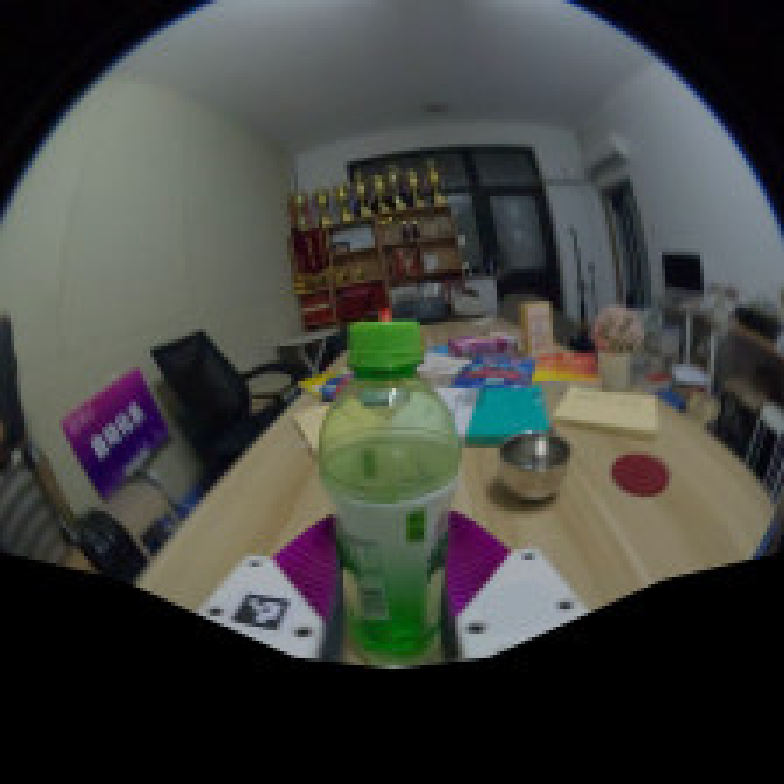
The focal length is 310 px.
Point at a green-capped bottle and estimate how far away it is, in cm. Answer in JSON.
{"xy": [386, 446], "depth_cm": 9.0}
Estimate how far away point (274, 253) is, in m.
2.49
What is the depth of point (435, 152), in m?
2.48
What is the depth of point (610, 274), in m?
2.69
